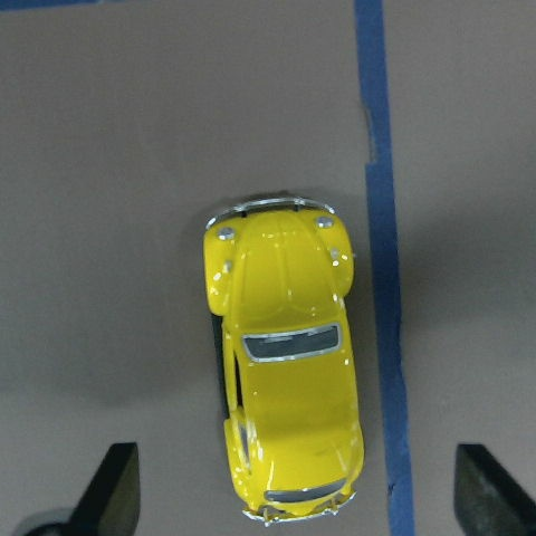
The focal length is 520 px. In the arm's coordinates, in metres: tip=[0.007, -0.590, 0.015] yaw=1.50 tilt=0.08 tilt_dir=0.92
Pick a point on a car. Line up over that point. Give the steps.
Car: pixel (278, 257)
Where the gripper would land: (293, 455)
Error right in the picture ≈ -0.002 m
Error up in the picture ≈ 0.061 m
Picture right, in the arm's axes = (cos(yaw), sin(yaw)) = (cos(1.50), sin(1.50)) = (0.071, 0.997)
Picture up, in the arm's axes = (-sin(yaw), cos(yaw)) = (-0.997, 0.071)
Move = error right × picture right + error up × picture up = -0.002 × (0.071, 0.997) + 0.061 × (-0.997, 0.071) = (-0.061, 0.002) m
Target = tip + move = (0.007, -0.590) + (-0.061, 0.002) = (-0.054, -0.588) m
Distance to move = √((-0.061)² + 0.002²) = 0.061 m
Already lined up (within 0.02 m)? 0.061 ≥ 0.02, so no
